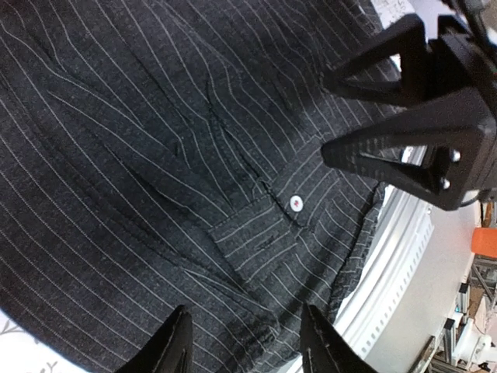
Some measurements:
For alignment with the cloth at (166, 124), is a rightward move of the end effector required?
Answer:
No.
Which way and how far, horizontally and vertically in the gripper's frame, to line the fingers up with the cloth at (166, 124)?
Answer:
4.6 cm left, then 5.5 cm up.
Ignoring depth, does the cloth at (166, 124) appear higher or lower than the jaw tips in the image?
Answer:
Higher.
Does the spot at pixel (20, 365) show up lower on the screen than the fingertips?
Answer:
Yes.
